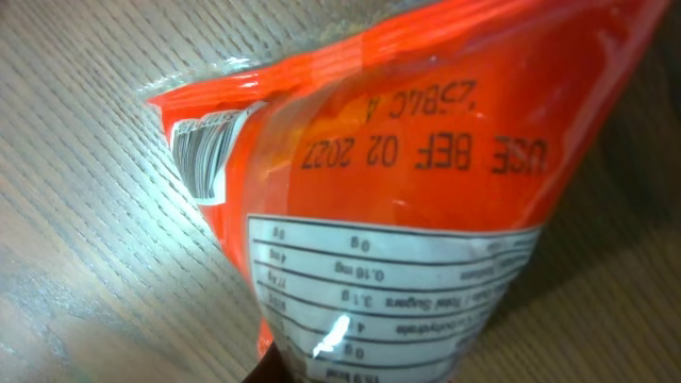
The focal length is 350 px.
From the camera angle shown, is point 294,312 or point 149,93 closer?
point 294,312

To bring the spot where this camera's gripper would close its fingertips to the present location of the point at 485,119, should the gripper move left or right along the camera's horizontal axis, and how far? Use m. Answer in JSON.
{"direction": "right", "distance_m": 0.028}

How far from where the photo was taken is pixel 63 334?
6.46 inches

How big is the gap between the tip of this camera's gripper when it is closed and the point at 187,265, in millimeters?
74

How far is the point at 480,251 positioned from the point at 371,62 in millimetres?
59

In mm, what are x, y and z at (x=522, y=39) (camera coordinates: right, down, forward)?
(40, -34, 76)

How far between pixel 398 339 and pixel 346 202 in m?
0.027

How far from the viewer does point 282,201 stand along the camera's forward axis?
0.240 feet

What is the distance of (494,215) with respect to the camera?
2.57 inches

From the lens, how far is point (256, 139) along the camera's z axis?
0.087 meters

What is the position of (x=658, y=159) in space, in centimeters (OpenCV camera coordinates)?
(9.1, -1.0, 9.8)

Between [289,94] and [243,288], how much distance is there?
0.080 m

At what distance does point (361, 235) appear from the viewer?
0.209 ft

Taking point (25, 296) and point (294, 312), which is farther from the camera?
point (25, 296)

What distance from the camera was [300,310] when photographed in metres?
0.067

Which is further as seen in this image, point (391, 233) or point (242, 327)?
point (242, 327)

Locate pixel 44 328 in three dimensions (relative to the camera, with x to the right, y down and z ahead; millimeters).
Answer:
(-144, 66, 165)

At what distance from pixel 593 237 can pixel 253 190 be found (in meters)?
0.106

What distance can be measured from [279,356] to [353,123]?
1.83 inches

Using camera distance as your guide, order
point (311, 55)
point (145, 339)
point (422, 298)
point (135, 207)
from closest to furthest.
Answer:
point (422, 298)
point (311, 55)
point (135, 207)
point (145, 339)

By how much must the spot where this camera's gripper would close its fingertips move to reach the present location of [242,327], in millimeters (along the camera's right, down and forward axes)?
(-41, 23, 49)

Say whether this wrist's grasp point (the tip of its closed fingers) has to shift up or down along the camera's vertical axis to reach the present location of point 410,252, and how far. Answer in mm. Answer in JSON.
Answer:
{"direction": "up", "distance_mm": 23}

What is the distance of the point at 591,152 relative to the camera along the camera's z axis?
10.0 centimetres

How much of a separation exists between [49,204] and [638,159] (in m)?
0.208

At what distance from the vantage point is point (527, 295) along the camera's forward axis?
12.0 cm

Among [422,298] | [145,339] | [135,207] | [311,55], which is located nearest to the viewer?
[422,298]

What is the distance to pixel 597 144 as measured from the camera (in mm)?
99
